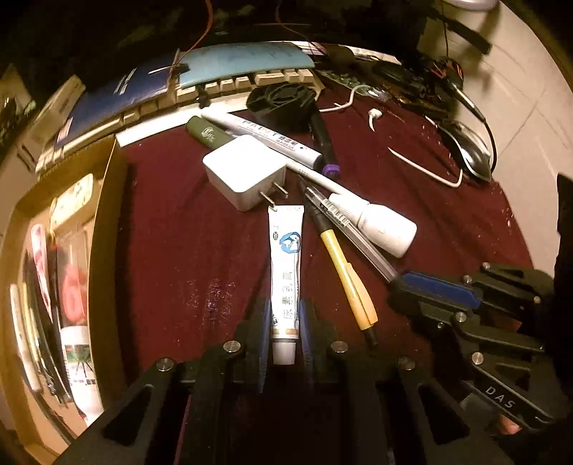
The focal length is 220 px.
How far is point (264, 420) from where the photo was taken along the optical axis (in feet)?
0.314

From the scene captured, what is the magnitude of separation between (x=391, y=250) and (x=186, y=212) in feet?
0.476

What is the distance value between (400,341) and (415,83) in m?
0.319

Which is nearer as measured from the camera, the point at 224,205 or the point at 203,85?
the point at 224,205

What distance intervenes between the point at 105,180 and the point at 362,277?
0.648 feet

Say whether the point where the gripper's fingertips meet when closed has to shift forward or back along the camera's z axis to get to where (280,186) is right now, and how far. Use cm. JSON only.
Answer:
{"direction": "forward", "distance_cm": 2.3}

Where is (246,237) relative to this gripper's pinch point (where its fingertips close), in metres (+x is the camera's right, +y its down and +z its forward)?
(-0.024, -0.040, 0.013)

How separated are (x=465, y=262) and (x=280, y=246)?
162mm

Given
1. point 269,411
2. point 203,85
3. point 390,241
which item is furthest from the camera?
point 203,85

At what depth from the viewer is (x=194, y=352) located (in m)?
0.111

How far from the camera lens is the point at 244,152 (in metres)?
0.146

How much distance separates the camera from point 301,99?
0.547 feet

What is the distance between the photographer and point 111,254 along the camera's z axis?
0.123 meters

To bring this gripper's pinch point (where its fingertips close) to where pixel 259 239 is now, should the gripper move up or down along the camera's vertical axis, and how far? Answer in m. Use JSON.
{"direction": "up", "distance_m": 0.039}

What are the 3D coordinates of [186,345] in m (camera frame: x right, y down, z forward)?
(-0.058, 0.059, 0.112)

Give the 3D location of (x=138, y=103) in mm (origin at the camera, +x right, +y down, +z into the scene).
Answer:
(-164, -161, 168)

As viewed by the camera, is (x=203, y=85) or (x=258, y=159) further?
(x=203, y=85)

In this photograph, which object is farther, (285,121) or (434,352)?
(285,121)

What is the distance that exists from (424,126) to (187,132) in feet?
0.987

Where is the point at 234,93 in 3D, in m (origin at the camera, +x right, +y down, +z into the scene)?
(-0.058, -0.182, 0.212)

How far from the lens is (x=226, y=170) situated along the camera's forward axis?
0.139 metres

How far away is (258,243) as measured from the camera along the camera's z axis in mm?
142

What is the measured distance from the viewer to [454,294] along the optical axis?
0.098 metres

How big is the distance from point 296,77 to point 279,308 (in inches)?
10.25

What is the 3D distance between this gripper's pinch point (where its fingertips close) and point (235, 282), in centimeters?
3.2

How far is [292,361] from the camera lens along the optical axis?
0.343 ft

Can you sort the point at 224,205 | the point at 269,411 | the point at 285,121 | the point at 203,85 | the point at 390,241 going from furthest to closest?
the point at 203,85
the point at 285,121
the point at 224,205
the point at 390,241
the point at 269,411
